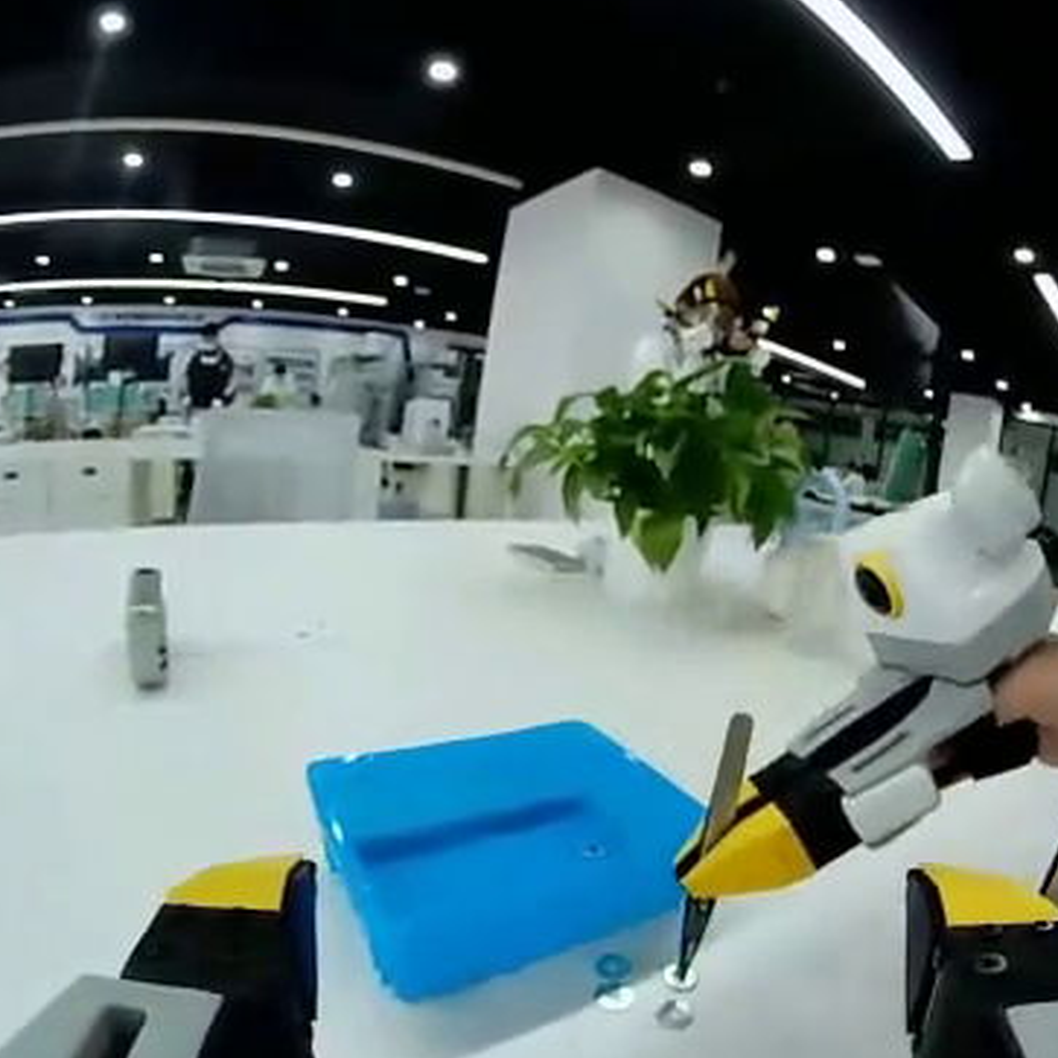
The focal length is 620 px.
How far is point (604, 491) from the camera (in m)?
0.756
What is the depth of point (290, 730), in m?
0.377
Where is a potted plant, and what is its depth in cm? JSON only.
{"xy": [689, 453], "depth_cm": 71.0}
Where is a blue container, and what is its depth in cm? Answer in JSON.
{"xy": [488, 855], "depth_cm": 29.3}
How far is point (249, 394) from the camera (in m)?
4.252
